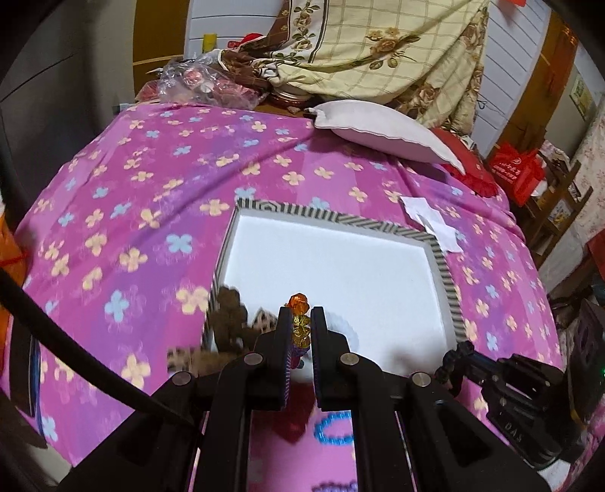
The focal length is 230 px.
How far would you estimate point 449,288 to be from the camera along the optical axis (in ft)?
1.016

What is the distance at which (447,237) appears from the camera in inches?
16.24

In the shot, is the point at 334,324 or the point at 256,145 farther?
the point at 256,145

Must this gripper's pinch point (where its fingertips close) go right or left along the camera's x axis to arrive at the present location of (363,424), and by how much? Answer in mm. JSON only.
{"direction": "right", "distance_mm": 17}

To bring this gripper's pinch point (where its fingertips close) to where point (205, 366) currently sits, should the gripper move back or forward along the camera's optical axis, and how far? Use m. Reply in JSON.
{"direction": "forward", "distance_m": 0.030}

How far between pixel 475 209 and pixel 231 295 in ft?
2.183

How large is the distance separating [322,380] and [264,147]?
1.551 feet

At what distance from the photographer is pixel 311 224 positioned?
354 mm

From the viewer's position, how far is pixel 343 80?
0.696 metres

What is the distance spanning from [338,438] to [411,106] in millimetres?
1079

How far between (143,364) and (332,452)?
0.751 ft

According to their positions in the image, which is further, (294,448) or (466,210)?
(466,210)

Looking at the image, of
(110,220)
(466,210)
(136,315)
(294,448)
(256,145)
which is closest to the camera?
(294,448)

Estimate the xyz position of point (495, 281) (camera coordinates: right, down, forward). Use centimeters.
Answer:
(44.0, 6.2, 39.5)

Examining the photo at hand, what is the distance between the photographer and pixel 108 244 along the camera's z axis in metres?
0.252

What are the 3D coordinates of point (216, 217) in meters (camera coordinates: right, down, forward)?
(-0.132, -0.055, 0.334)

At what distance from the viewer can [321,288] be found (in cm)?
29.9

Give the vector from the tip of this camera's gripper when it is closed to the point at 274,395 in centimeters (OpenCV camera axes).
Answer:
(-0.9, 1.2, -6.4)

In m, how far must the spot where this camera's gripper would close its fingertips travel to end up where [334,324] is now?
0.103

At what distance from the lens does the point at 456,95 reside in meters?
0.673

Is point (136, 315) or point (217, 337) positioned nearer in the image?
point (217, 337)

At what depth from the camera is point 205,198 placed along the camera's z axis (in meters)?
0.348

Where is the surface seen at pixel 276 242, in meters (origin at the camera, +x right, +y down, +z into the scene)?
(-0.037, -0.016, 0.326)

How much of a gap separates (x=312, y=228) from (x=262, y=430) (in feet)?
0.925

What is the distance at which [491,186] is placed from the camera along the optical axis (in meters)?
0.617

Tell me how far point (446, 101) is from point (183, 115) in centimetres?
103.4

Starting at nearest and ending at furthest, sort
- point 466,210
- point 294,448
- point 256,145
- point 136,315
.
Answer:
point 294,448
point 136,315
point 256,145
point 466,210
